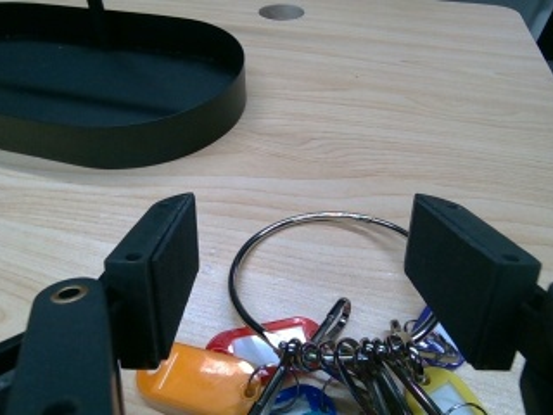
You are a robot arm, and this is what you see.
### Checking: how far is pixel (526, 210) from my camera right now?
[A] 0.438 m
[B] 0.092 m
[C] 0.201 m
C

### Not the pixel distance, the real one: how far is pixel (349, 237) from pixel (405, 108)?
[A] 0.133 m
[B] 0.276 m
A

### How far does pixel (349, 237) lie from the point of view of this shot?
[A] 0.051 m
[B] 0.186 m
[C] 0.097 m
B

